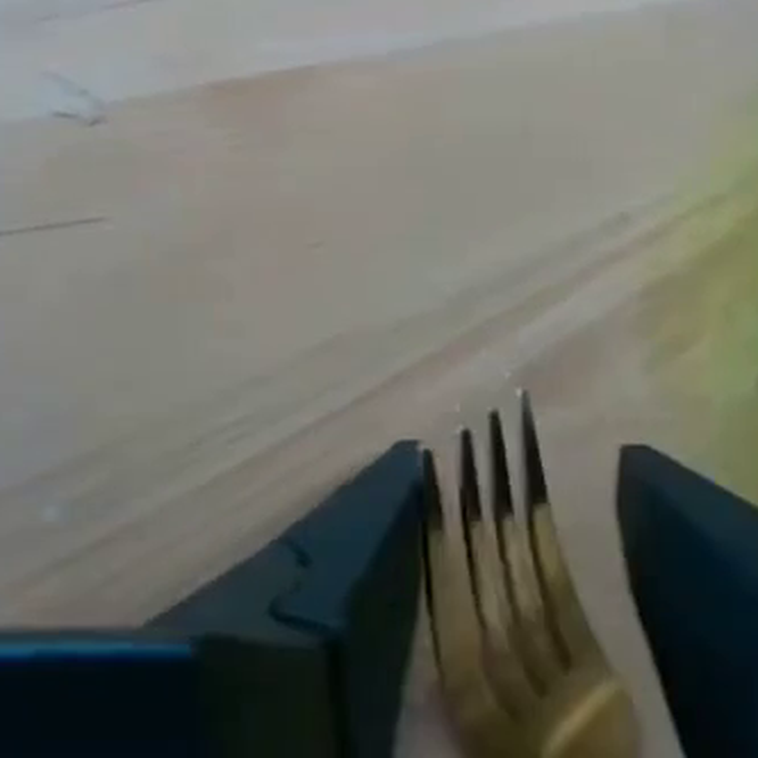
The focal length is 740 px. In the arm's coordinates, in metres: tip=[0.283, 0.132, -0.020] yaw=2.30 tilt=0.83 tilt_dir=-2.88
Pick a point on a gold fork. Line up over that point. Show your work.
Gold fork: at (495, 608)
Going straight down, the gripper lands at: (534, 484)
Error right in the image ≈ -0.008 m
Error up in the image ≈ -0.018 m
Image right, in the arm's axes = (cos(yaw), sin(yaw)) = (cos(2.30), sin(2.30)) = (-0.666, 0.746)
Image up, in the arm's axes = (-sin(yaw), cos(yaw)) = (-0.746, -0.666)
Move = error right · image right + error up · image up = -0.008 · (-0.666, 0.746) + (-0.018) · (-0.746, -0.666) = (0.019, 0.006) m
Goal = tip + move = (0.283, 0.132) + (0.019, 0.006) = (0.302, 0.138) m
Distance to move = √(0.019² + 0.006²) = 0.01992 m
Lined up to begin with (within 0.02 m)? 0.01992 < 0.02, so yes
